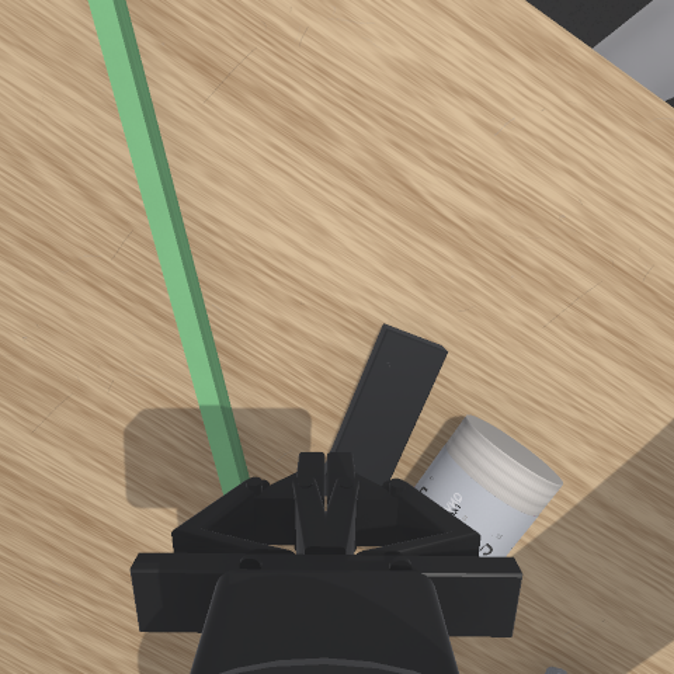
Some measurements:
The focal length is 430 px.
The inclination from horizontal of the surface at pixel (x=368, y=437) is 0 degrees.
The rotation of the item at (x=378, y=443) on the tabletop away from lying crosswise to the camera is 69 degrees.
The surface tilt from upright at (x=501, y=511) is 87 degrees.
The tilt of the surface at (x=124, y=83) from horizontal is 0 degrees.
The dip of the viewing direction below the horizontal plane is 79 degrees.
